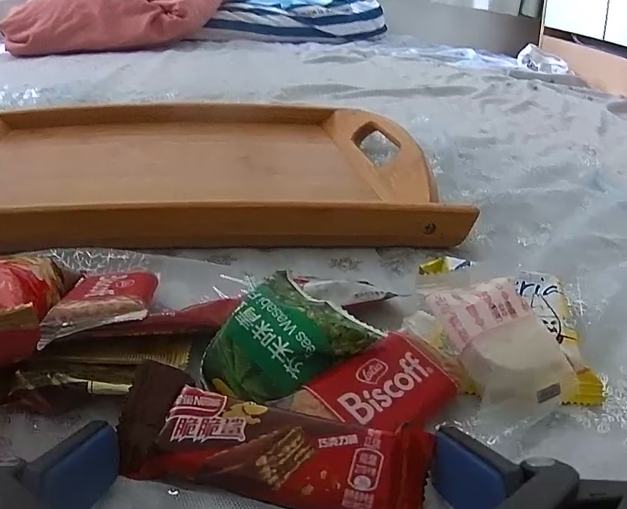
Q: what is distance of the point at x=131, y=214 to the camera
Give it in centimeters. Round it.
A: 27 centimeters
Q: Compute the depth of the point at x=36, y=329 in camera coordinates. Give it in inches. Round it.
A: 6 inches
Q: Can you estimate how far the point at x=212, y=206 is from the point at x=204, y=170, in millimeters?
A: 108 millimeters
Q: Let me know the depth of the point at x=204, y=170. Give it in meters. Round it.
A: 0.38 meters
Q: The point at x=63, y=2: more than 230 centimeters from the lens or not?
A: no
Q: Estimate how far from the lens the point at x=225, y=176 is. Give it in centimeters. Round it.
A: 37 centimeters
